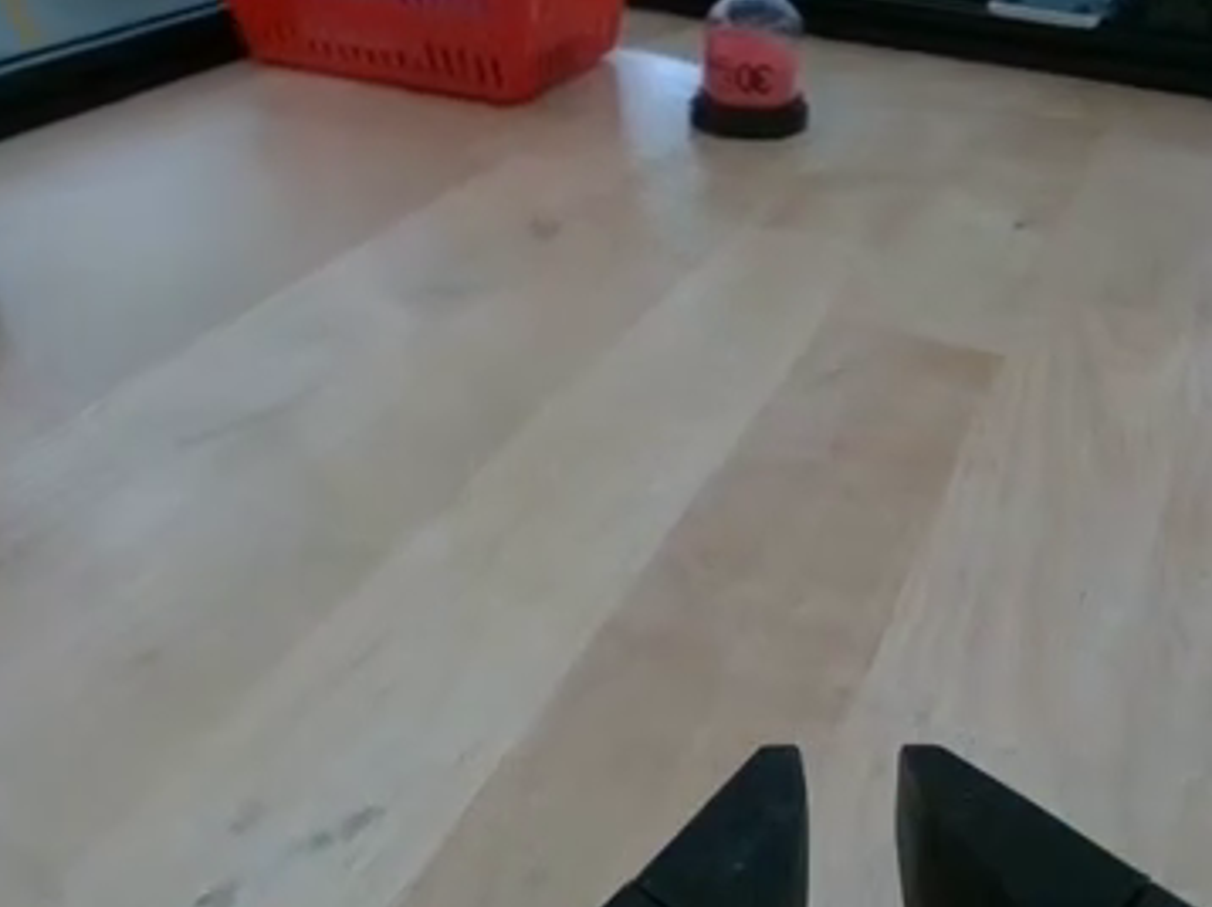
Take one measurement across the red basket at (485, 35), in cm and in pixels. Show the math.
Actual span: about 14.9 cm
Opposite edges: (245, 37), (614, 37)
Span in the image = 614 - 245 = 369 px
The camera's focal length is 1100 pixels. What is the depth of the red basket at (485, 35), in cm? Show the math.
Distance = focal length * actual span / span in the image = 1100 * 14.9 / 369 = 44.4 cm
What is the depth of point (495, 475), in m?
0.24
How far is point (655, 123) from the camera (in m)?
0.42
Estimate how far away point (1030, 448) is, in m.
0.26
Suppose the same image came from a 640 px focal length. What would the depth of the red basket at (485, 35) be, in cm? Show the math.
Distance = focal length * actual span / span in the image = 640 * 14.9 / 369 = 25.8 cm
